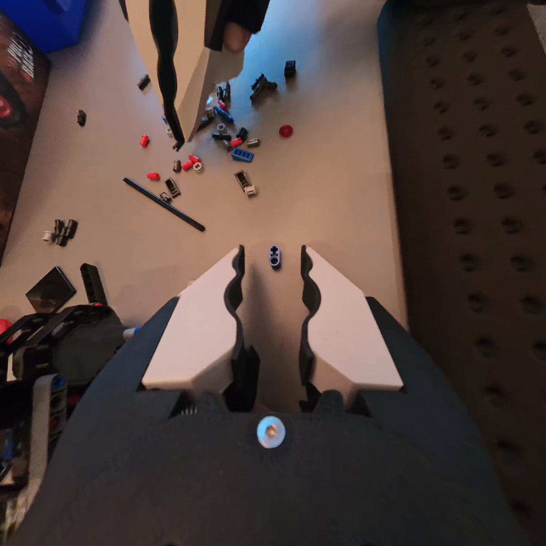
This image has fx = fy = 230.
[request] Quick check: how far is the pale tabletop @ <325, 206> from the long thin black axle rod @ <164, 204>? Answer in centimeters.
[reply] 12.8 centimeters
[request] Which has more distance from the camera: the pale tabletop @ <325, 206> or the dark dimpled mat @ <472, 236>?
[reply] The pale tabletop
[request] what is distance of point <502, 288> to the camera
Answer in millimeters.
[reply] 118 millimeters
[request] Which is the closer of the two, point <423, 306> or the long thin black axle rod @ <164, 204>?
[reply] Point <423, 306>
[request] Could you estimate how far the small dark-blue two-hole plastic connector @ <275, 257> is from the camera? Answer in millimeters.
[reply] 156 millimeters
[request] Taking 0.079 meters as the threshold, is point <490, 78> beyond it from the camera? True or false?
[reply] True
